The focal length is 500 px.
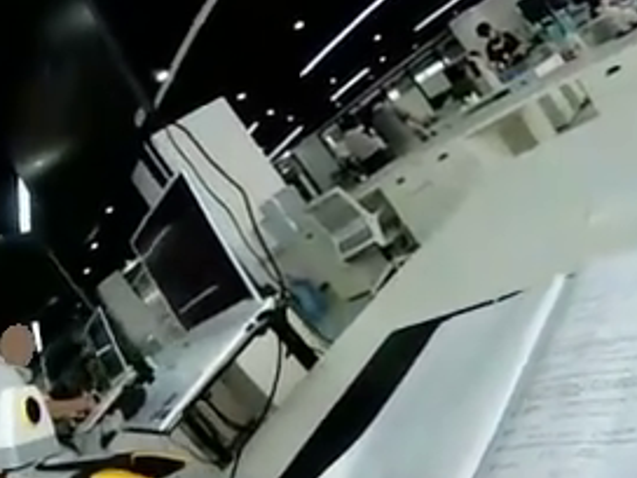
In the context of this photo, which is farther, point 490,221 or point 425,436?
point 490,221

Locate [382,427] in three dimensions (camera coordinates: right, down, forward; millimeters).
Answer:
(58, 182, 452)

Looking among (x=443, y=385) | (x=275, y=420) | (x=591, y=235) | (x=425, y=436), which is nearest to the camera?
(x=425, y=436)

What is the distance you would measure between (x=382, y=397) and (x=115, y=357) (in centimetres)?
130.1

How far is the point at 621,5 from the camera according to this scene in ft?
11.77

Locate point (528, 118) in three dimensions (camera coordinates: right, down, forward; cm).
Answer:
(144.1, -89.5, 322.6)

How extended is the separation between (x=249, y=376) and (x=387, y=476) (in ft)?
6.32

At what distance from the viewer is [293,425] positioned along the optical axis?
0.63 m

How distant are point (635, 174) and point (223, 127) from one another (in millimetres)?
4854

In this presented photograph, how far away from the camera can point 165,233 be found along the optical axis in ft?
2.80

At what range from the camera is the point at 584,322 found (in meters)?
0.35

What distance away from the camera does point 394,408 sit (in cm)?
47.2

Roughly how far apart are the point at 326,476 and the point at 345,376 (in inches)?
9.16

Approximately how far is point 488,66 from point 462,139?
3464mm

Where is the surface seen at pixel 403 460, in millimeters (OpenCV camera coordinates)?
(65, 180, 370)

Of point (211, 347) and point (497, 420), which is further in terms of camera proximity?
point (211, 347)

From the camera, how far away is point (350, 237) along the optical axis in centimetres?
365.2

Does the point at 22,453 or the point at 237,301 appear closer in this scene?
the point at 22,453

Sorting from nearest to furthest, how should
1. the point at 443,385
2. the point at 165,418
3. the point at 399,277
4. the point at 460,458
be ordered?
the point at 460,458
the point at 443,385
the point at 165,418
the point at 399,277

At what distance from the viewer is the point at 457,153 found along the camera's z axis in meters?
2.78

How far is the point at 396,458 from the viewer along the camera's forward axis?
38.4cm

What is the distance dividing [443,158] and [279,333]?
7.350ft

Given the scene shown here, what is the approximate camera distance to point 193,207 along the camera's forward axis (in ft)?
2.45
